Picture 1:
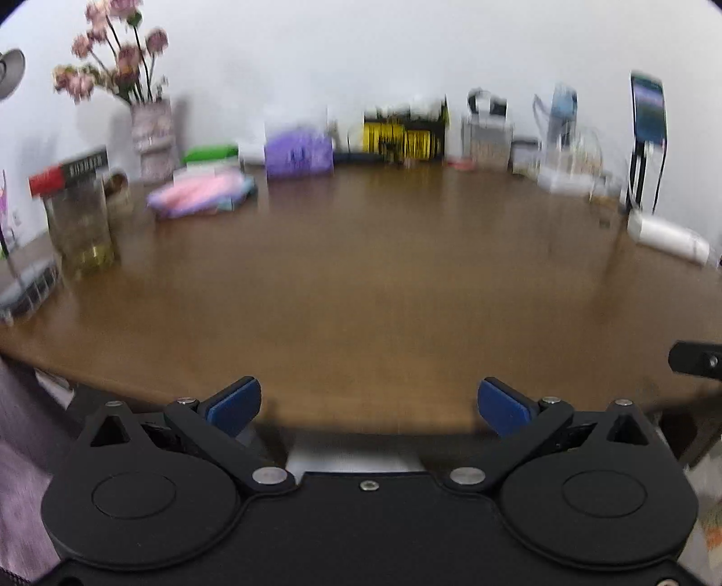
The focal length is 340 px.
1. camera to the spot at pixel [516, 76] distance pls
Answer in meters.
Close to 0.671 metres.
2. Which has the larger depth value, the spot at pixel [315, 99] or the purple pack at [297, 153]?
The spot at pixel [315, 99] lies farther out.
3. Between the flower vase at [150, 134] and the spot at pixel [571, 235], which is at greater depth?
The flower vase at [150, 134] sits farther back.
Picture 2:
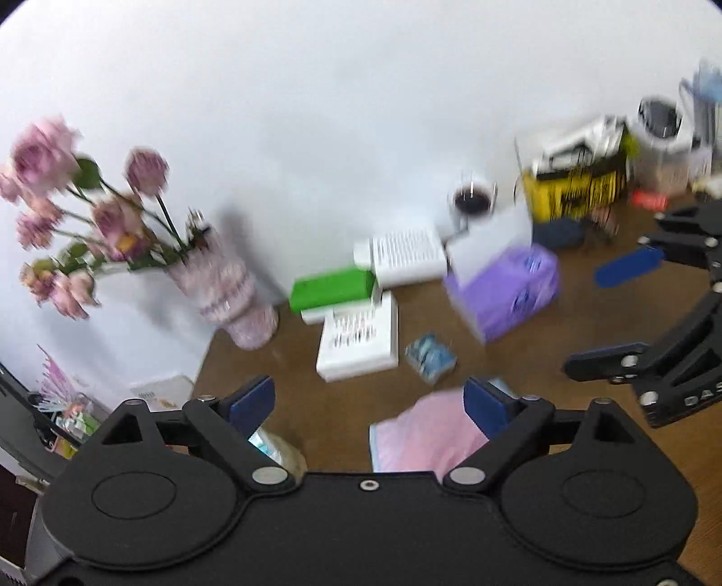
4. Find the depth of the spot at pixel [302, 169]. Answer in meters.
Roughly 0.576 metres from the viewpoint.
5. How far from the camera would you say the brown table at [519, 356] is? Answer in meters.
0.402 metres.
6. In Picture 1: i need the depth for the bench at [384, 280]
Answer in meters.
I'd say 0.298 metres.
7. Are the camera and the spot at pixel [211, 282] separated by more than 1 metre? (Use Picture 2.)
no
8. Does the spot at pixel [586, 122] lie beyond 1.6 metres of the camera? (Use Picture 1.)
no
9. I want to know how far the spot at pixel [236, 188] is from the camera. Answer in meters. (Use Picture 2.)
Around 0.597 metres.
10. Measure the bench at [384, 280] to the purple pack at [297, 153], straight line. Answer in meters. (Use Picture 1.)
About 0.428 metres apart.
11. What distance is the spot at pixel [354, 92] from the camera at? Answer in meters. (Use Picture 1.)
Approximately 0.748 metres.
